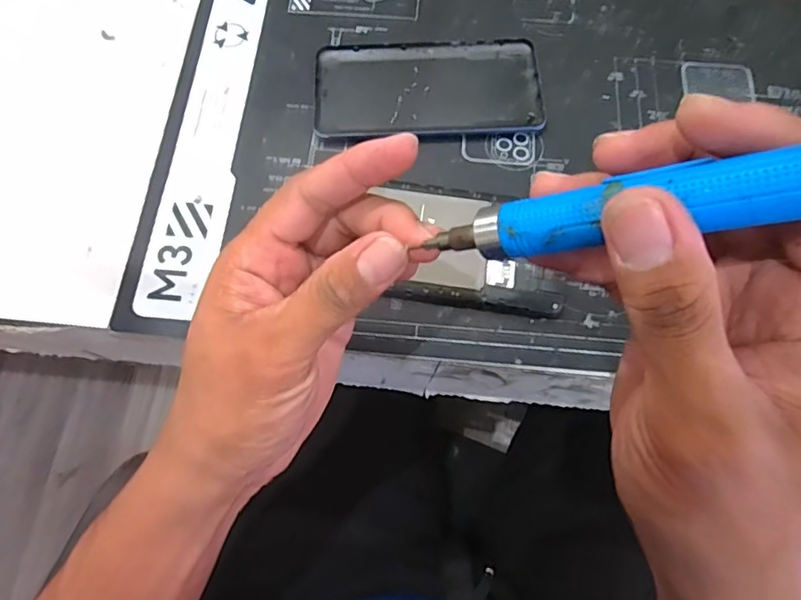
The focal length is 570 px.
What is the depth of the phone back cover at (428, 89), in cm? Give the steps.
Edge pixels: (315, 94), (540, 86)
True size: about 14.9 cm
Apparent size = sqrt((540 - 315)^2 + (94 - 86)^2) = 225 px
Depth = focal length * true size / apparent size = 570 * 14.9 / 225 = 37.7 cm
